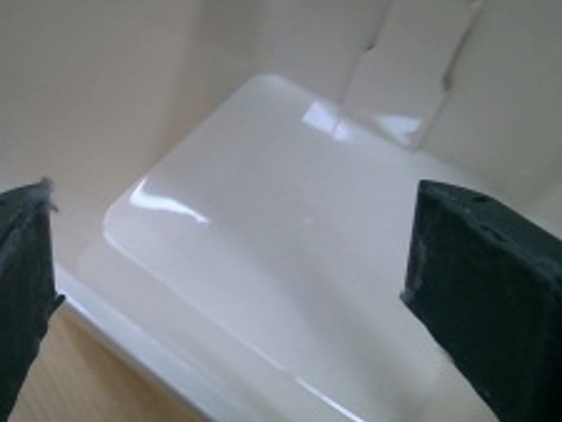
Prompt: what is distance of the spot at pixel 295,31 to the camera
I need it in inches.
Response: 9.8 inches

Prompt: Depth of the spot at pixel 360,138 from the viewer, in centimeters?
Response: 25.4 centimeters

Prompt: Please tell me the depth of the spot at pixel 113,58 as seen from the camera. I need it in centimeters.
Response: 16.9 centimeters

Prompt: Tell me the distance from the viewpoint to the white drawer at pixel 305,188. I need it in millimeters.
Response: 232 millimeters

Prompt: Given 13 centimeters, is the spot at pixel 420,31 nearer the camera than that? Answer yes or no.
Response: no

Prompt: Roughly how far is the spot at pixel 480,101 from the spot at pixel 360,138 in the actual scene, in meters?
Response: 0.050 meters

